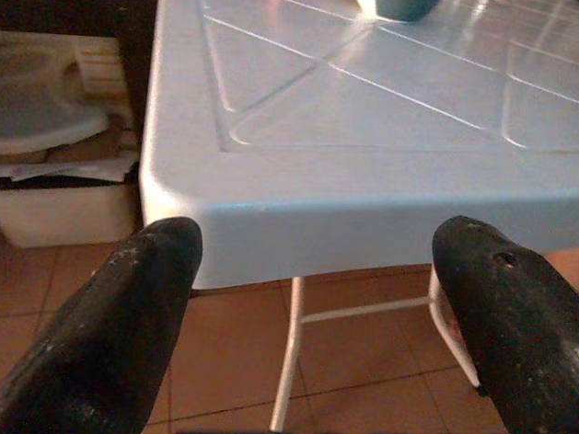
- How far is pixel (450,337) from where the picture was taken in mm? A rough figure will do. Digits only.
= 835
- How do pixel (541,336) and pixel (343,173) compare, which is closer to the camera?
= pixel (541,336)
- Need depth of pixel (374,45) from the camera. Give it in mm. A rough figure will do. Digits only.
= 272
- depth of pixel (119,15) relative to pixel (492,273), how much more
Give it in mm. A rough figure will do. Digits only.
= 368
